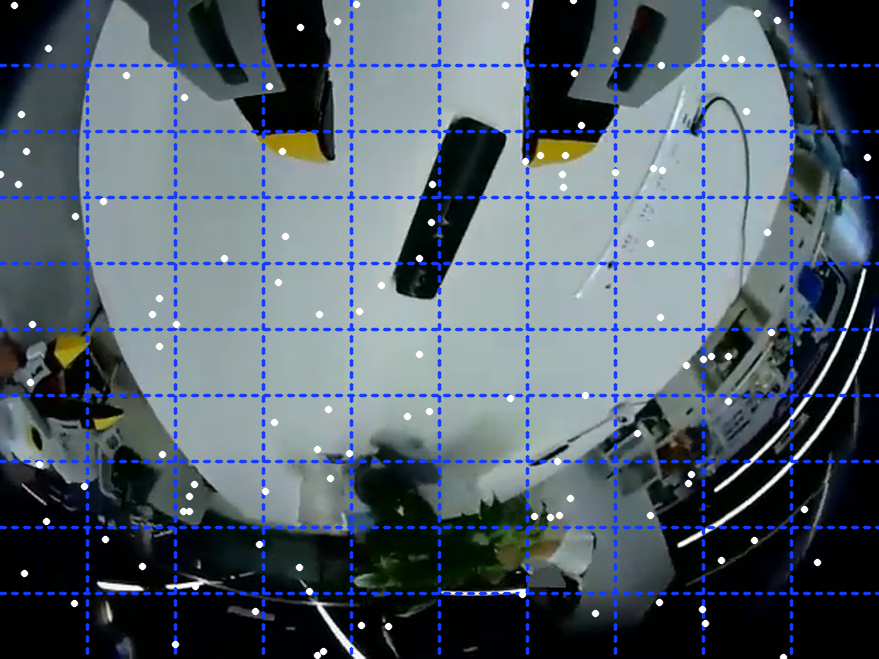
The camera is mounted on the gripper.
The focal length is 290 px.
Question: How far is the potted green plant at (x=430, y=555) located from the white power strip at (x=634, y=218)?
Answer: 582 millimeters

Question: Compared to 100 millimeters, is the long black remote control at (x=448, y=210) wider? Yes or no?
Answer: no

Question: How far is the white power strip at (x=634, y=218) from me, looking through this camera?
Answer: 248 millimeters

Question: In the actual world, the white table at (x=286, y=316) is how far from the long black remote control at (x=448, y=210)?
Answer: 181 millimeters

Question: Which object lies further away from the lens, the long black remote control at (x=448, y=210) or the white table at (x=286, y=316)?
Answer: the white table

